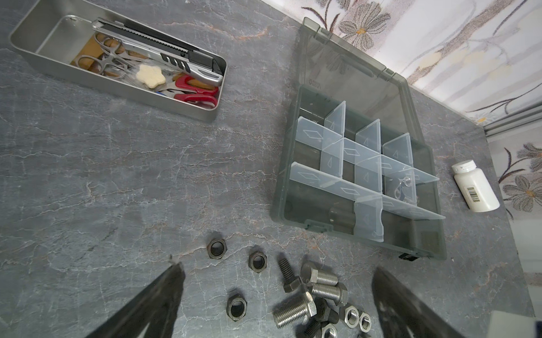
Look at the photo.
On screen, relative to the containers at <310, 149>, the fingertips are lower.
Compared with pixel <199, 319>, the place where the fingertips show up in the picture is higher.
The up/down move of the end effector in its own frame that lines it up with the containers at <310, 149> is 0.030 metres down.
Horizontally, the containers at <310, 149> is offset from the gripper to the right.
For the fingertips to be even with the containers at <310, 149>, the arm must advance 0.232 metres.
